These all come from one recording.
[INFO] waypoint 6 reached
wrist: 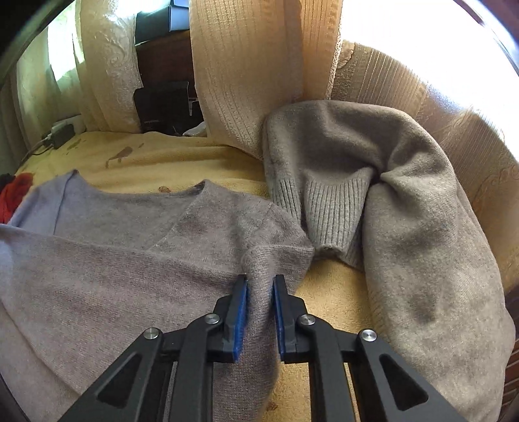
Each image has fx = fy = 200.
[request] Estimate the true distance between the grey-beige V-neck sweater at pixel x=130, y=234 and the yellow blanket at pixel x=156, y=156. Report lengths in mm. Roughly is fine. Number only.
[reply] 115
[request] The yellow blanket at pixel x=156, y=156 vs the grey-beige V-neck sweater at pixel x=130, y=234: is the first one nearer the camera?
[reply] No
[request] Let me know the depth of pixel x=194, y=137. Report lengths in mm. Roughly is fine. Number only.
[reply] 227
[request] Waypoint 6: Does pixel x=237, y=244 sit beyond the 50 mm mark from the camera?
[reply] Yes
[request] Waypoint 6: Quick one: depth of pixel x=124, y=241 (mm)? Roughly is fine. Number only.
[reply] 133
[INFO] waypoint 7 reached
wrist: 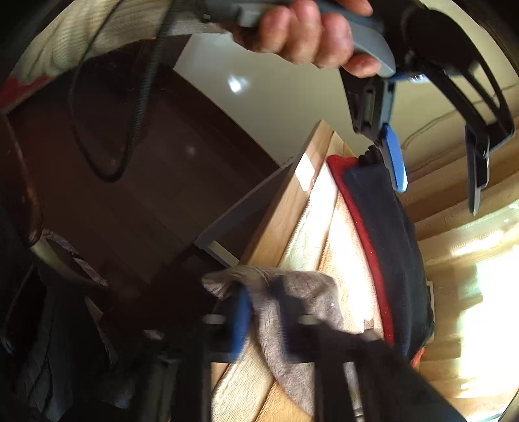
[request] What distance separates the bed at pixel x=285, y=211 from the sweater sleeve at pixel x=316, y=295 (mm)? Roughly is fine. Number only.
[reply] 90
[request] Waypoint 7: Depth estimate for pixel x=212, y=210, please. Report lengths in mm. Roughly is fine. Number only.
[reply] 957
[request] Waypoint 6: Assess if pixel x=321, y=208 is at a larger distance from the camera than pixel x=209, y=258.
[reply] Yes
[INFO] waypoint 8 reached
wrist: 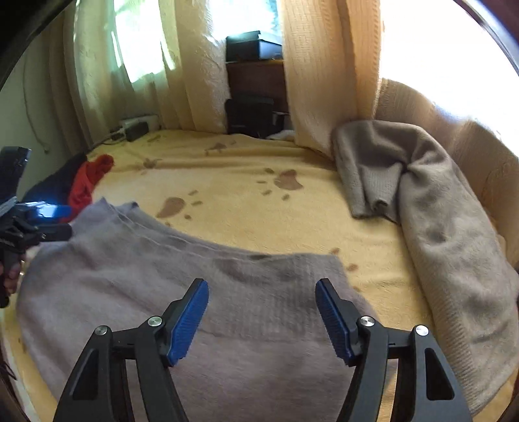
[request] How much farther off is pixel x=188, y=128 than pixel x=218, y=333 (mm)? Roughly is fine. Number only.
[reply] 287
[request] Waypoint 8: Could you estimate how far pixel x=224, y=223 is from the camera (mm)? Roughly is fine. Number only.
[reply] 214
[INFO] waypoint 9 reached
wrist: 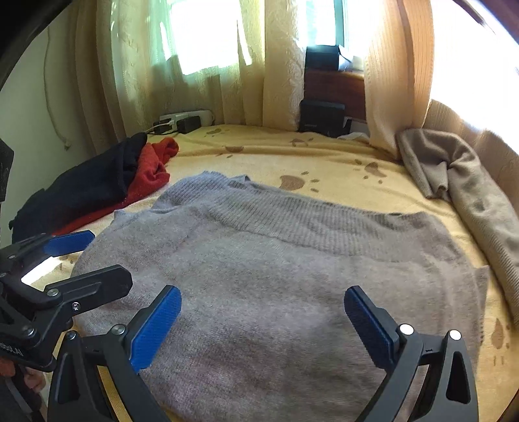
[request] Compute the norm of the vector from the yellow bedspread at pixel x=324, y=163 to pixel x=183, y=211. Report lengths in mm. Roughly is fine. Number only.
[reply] 239
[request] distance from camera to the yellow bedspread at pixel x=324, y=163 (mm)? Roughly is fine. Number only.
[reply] 310
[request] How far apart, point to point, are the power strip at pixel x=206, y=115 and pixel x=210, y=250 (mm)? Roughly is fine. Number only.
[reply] 513
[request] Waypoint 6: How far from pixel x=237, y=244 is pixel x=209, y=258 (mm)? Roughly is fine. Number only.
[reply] 20
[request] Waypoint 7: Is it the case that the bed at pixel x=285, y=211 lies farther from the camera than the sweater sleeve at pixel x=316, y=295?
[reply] Yes
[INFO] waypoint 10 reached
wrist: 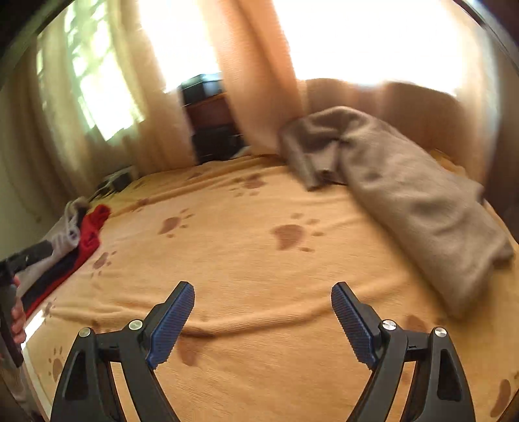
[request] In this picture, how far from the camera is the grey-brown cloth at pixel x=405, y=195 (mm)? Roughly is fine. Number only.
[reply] 166
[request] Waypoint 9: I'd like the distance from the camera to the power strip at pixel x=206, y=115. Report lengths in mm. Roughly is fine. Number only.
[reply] 512
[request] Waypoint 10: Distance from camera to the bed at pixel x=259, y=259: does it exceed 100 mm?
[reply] Yes
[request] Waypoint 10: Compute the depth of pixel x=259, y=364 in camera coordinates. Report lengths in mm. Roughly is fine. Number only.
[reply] 123
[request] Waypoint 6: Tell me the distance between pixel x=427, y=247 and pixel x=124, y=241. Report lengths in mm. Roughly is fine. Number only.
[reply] 219
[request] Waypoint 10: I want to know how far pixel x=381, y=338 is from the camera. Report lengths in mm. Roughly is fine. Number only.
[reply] 62
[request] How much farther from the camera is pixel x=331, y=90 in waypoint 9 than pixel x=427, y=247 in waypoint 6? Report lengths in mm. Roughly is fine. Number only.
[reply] 241
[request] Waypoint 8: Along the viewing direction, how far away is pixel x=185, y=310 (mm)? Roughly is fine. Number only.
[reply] 80
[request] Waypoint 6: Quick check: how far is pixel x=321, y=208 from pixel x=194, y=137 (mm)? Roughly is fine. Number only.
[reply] 185
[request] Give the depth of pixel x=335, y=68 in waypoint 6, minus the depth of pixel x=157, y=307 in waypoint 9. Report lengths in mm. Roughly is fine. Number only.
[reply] 51
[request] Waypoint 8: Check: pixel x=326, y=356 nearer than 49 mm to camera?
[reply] No
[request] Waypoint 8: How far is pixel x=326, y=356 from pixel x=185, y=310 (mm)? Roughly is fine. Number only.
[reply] 98
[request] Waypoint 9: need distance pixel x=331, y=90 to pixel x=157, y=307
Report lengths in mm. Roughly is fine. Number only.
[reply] 463
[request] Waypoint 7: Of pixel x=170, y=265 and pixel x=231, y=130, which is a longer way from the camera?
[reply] pixel x=231, y=130
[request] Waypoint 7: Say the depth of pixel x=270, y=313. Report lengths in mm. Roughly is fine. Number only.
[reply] 116
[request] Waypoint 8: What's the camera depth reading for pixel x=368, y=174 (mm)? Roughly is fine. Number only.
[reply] 233
